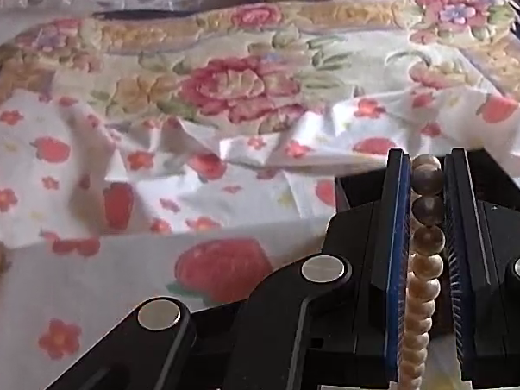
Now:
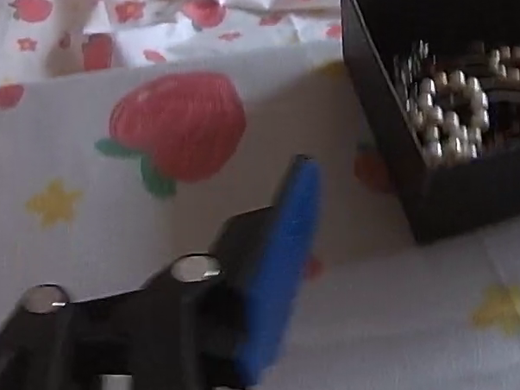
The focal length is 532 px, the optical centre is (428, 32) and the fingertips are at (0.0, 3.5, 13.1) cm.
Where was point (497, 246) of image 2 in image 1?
[439, 350]
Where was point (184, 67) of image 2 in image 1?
[222, 234]
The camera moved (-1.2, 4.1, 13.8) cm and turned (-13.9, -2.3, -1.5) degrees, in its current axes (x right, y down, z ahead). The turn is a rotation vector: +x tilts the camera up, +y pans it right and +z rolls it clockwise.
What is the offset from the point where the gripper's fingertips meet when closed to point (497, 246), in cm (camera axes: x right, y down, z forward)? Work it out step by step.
In image 1: (439, 350)
Lens distortion: too large to triangulate
Estimated depth ≈ 21.1 cm
Right of the camera ≈ 2.9 cm
Down from the camera ≈ 9.0 cm
Offset = (right, down, depth) - fingertips = (2.9, 9.0, 21.1) - (0.0, 3.5, 13.1) = (2.9, 5.5, 8.0) cm
Between the fingers? no
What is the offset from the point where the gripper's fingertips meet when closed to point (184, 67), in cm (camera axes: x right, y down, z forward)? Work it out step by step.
In image 1: (222, 234)
Lens distortion: too large to triangulate
Estimated depth ≈ 28.2 cm
Right of the camera ≈ -14.0 cm
Down from the camera ≈ 2.0 cm
Offset = (right, down, depth) - fingertips = (-14.0, 2.0, 28.2) - (0.0, 3.5, 13.1) = (-14.0, -1.5, 15.1) cm
Between the fingers? no
